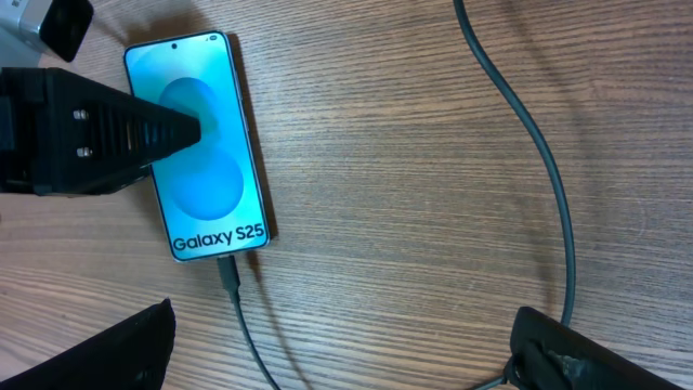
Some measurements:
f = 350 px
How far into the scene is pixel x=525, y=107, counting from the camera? 176 millimetres.
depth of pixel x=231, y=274 256 millimetres.
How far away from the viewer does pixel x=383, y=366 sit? 234 millimetres.
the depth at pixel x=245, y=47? 228 millimetres.
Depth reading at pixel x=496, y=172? 187 millimetres.
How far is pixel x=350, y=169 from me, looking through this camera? 217 millimetres.
